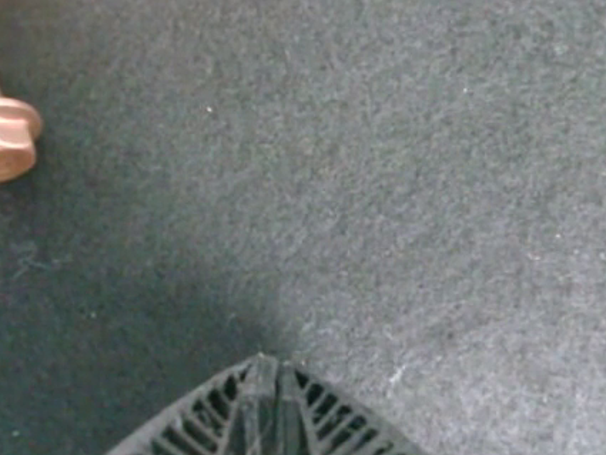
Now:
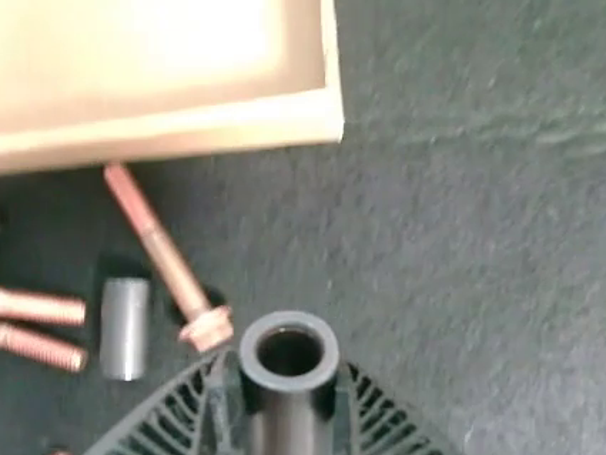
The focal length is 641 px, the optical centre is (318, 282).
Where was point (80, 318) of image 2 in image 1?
out of view
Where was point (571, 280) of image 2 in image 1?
[577, 151]
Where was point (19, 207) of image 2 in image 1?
out of view
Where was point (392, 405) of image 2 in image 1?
on the gripper
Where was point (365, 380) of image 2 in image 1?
on the gripper
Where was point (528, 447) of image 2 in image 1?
[489, 400]
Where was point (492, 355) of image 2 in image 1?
[448, 250]
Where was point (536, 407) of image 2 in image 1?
[508, 338]
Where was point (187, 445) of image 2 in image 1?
on the gripper
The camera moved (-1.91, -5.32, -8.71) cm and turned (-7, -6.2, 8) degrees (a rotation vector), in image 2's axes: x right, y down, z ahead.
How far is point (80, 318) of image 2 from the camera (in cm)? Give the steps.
Same point in image 1: out of view, so can't triangulate
Depth ~ 23.3 cm
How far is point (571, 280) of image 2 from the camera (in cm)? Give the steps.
Same point in image 1: (577, 151)
Lens distortion: small
With the camera's turn undone = (577, 151) rotated by (7, 6.2, -8) degrees = (645, 14)
Disparity in y = 14 - 280 = -266 px
Pixels from centre = 14 - 282 = -268 px
Depth = (focal length * move down - pixels from centre * move ahead) / disparity = (641 * (-5.32) - (-268) * (-8.71)) / (-266) = (-3410.12 - 2334.28) / (-266) = -5744.4 / (-266) = 21.6 cm
